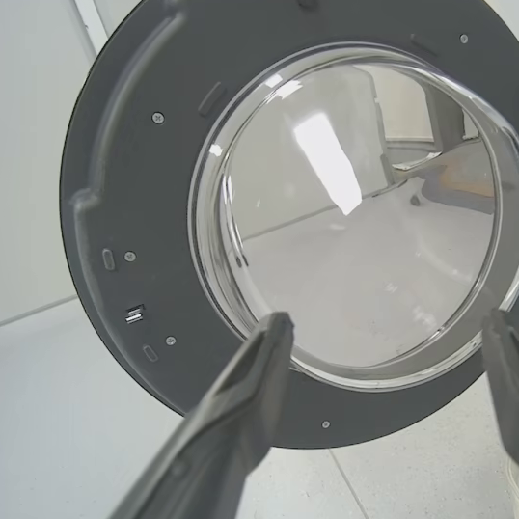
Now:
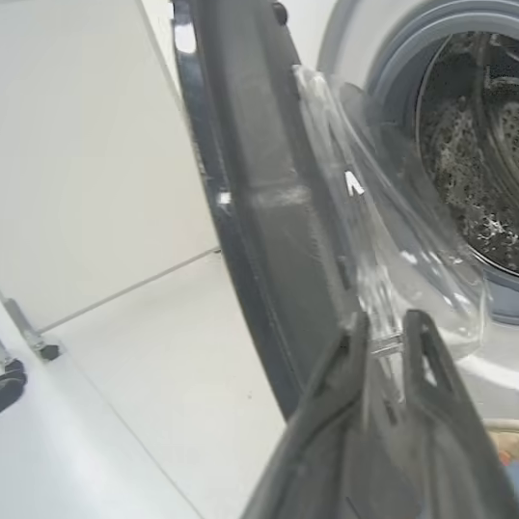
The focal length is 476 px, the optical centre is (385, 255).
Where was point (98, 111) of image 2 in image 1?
hidden
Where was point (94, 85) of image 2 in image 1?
hidden
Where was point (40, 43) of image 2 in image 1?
out of view
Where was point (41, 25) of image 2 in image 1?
out of view
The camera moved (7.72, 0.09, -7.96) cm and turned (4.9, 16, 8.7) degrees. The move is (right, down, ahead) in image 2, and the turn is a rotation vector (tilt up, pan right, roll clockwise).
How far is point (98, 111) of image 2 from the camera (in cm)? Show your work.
In image 1: hidden, so can't triangulate
Depth ≈ 179.0 cm
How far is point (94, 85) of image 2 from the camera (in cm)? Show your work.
In image 1: hidden, so can't triangulate
Depth ≈ 175.9 cm
